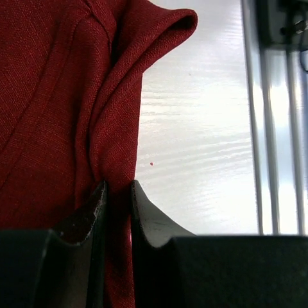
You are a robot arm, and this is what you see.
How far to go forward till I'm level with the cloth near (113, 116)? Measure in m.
0.028 metres
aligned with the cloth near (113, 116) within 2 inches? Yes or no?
Yes
